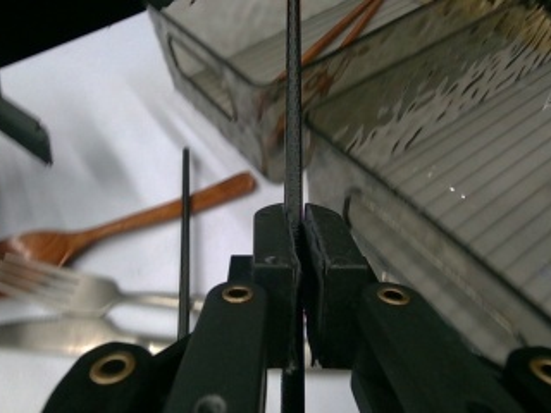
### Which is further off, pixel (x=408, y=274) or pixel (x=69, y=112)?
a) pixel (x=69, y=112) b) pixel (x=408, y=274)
a

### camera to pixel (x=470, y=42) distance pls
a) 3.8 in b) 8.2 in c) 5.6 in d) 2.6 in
b

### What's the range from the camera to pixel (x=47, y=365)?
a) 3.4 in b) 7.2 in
b

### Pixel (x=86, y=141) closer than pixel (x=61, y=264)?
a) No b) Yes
a

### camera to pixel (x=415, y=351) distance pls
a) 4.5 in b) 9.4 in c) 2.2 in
c

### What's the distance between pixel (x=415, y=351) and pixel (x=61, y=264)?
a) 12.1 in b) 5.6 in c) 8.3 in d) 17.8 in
c

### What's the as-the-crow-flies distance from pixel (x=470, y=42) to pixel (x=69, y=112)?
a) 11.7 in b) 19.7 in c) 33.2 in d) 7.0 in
a

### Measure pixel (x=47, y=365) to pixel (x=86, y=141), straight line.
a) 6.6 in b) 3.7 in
a

